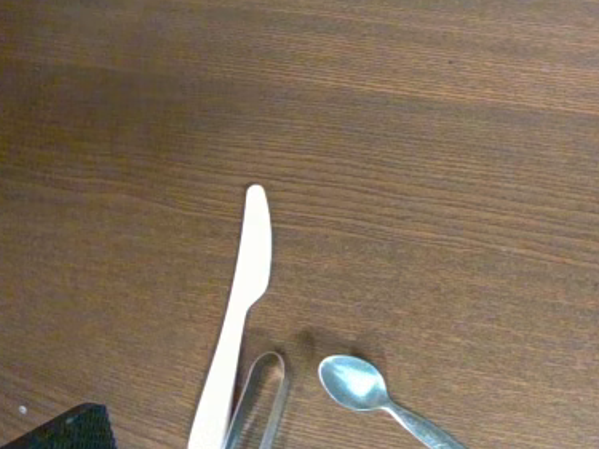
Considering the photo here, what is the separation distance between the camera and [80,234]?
1.268ft

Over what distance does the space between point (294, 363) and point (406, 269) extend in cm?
9.1

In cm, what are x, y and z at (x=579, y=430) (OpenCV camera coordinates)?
(15.6, 11.5, 26.7)

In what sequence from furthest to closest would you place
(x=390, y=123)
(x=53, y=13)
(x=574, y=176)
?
(x=53, y=13) → (x=390, y=123) → (x=574, y=176)

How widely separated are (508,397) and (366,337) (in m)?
0.090

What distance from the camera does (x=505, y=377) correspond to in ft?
0.938

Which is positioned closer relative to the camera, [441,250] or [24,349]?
[441,250]

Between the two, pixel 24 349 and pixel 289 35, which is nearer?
pixel 24 349

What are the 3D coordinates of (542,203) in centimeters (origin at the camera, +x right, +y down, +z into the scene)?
(15.4, -1.3, 31.3)

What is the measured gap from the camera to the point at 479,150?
0.335m

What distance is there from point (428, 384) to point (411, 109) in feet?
0.605

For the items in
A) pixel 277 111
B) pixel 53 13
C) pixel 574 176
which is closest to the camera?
pixel 574 176

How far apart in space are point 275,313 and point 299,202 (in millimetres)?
77

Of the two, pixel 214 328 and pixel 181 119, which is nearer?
pixel 214 328

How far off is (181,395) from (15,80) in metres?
0.294

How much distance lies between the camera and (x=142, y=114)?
1.340 ft

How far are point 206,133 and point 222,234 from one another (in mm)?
79

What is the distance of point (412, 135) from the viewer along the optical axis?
0.350m

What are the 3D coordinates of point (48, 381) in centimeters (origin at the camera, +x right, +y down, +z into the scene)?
(-16.2, 10.3, 35.5)

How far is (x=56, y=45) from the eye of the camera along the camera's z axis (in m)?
0.451

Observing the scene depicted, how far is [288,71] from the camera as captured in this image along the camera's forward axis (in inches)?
15.38

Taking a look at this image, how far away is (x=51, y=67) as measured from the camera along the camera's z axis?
444mm

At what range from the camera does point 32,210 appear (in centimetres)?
40.3
